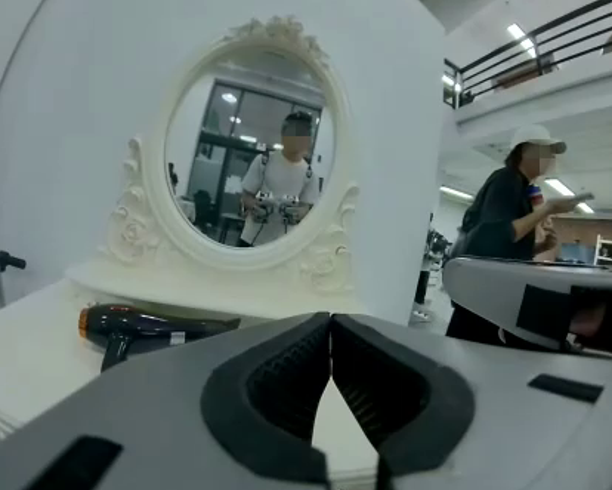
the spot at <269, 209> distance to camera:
597 millimetres
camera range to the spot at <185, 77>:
440 millimetres
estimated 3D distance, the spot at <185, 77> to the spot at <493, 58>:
3942 millimetres
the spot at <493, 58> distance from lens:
1841 millimetres
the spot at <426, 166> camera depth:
679 millimetres
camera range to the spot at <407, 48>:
561 millimetres
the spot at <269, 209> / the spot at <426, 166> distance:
553 millimetres
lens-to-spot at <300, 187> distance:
593 millimetres
